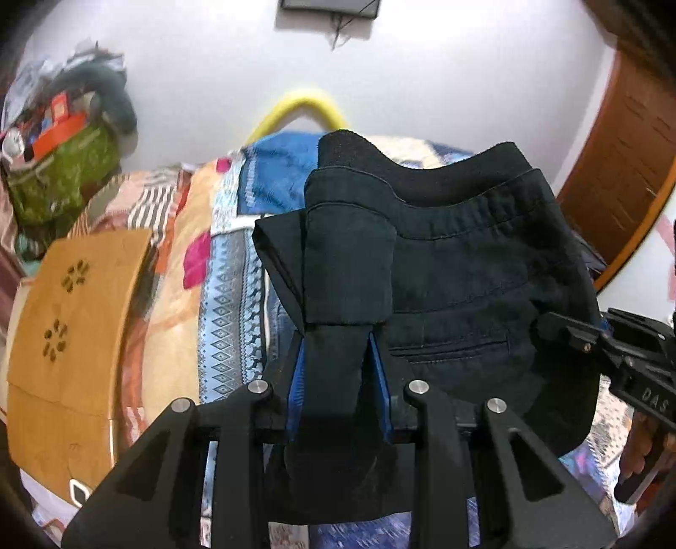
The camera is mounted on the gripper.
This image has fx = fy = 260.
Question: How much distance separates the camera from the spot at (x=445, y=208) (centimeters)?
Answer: About 15.3 cm.

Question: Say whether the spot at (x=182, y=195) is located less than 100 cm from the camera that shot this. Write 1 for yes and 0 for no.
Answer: 1

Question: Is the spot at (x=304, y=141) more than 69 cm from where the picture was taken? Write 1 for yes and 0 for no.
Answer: 0

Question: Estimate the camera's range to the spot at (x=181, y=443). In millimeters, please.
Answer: About 52 mm.

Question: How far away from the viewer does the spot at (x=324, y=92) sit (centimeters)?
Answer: About 100.7 cm.

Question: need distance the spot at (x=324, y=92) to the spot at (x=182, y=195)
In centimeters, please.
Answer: About 89.8 cm.

